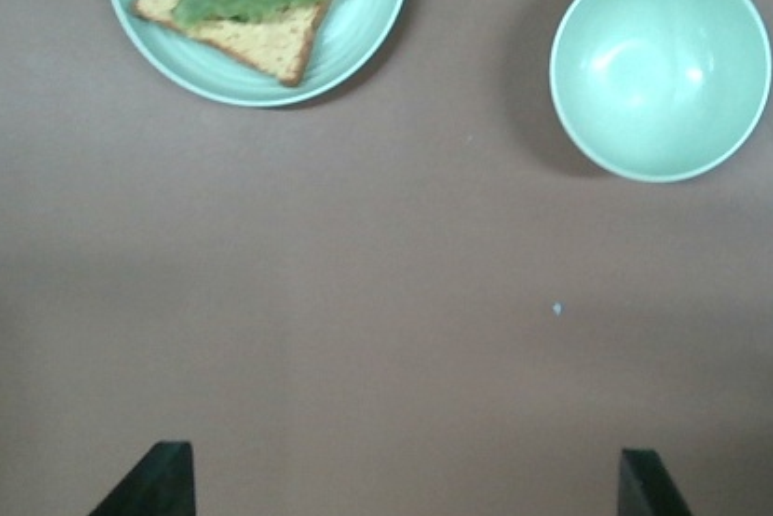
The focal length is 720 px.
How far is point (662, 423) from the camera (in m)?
0.514
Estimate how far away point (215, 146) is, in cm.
49.5
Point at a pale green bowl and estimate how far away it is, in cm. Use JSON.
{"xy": [660, 56], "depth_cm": 47.8}
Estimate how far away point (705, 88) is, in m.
0.473
